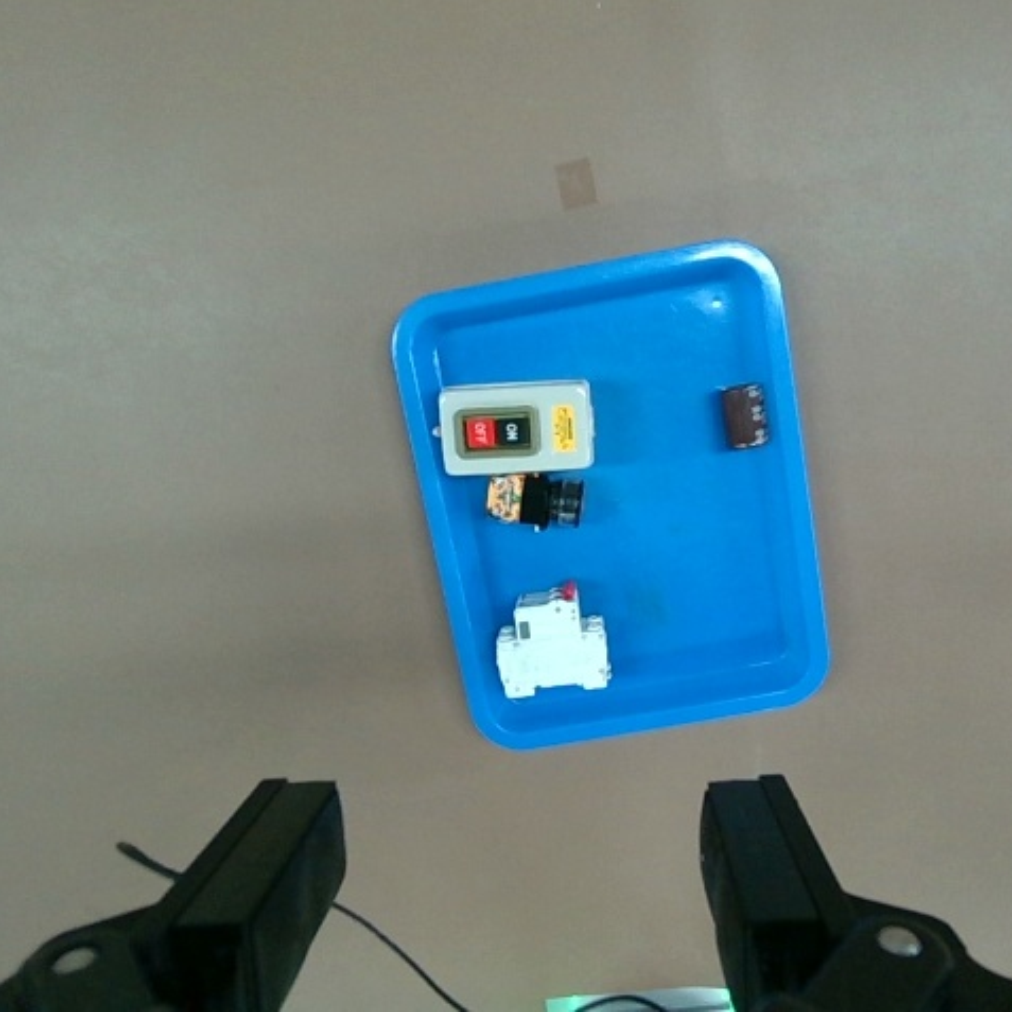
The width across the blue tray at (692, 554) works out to 26 cm.
